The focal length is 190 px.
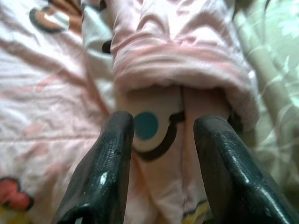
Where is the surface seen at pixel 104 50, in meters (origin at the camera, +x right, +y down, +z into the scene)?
(-0.051, -0.068, 0.207)

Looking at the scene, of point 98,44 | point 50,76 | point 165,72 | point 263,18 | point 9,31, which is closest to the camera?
point 165,72

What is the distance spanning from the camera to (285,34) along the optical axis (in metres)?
0.295

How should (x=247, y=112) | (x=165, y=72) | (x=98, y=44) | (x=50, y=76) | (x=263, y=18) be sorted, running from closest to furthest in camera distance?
(x=165, y=72)
(x=247, y=112)
(x=98, y=44)
(x=50, y=76)
(x=263, y=18)

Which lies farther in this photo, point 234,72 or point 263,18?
point 263,18

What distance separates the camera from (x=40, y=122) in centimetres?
21.3

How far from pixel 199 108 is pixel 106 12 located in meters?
0.151

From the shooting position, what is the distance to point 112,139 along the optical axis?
6.9cm

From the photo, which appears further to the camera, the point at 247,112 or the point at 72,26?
the point at 72,26

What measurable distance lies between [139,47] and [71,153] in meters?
0.128

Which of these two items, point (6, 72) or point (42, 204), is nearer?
point (42, 204)

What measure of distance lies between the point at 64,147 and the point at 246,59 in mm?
258

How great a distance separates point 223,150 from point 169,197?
0.405 feet

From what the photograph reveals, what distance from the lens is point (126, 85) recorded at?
0.164 metres

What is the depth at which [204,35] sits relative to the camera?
0.596 feet

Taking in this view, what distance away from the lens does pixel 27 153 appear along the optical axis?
0.642ft

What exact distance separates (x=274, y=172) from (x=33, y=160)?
0.265 metres

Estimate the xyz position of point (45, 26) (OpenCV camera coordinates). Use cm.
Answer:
(-15.8, -13.1, 28.2)

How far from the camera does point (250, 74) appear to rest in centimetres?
20.2

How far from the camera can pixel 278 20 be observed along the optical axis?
12.22 inches

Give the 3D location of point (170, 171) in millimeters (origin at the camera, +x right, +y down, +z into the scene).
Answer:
(18, 54, 172)

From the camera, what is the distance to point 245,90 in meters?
0.153

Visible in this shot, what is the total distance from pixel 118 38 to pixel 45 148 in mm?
137
